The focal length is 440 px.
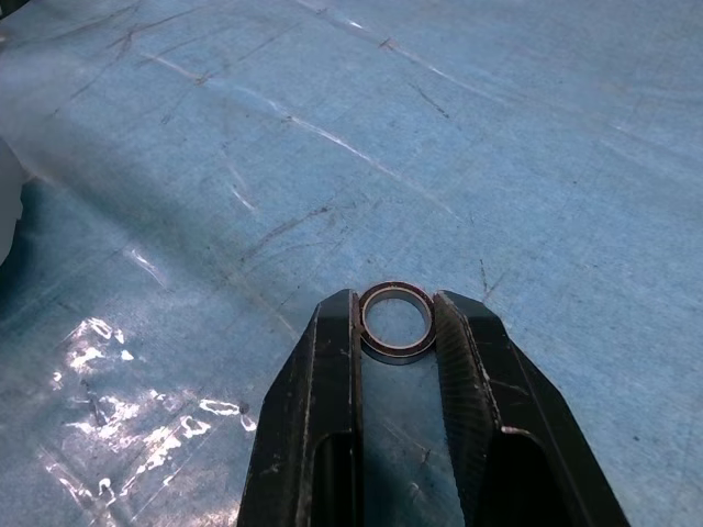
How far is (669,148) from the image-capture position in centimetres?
14.6

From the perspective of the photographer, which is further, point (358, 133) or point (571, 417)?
point (358, 133)

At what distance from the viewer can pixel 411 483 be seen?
8.5 cm

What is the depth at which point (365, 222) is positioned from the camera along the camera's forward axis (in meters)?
0.122

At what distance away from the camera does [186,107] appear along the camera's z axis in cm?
14.9

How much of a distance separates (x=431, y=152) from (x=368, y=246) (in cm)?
4.5

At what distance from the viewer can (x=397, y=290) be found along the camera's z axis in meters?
0.109

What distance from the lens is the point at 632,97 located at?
16.3 cm

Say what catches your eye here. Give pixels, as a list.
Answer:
- small metal ring (395, 321)

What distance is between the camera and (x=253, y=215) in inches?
4.81

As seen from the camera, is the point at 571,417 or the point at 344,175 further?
the point at 344,175

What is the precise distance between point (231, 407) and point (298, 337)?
0.069 feet

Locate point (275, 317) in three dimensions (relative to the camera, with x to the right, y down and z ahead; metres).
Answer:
(-0.017, 0.013, 0.104)

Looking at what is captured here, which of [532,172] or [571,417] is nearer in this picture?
[571,417]

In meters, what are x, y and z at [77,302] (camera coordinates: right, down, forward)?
(-0.065, 0.009, 0.104)

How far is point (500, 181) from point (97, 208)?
11.9 centimetres

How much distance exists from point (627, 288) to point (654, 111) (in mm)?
87

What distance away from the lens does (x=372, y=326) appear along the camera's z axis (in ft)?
0.346
